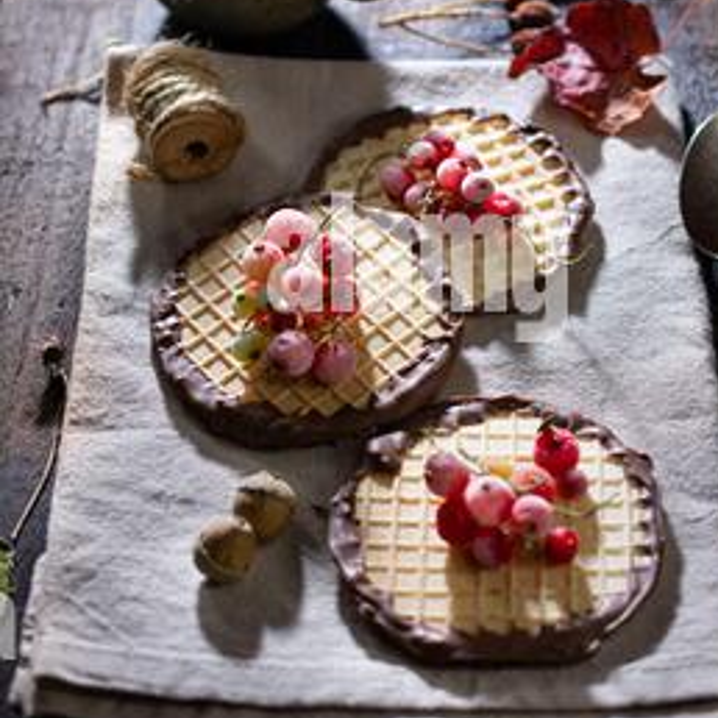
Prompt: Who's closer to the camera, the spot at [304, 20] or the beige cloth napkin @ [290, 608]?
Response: Pretty sure it's the beige cloth napkin @ [290, 608].

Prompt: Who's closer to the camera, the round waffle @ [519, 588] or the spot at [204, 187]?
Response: Pretty sure it's the round waffle @ [519, 588].

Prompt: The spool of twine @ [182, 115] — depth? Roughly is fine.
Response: About 86cm from the camera.

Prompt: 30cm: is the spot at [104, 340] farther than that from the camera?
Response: Yes

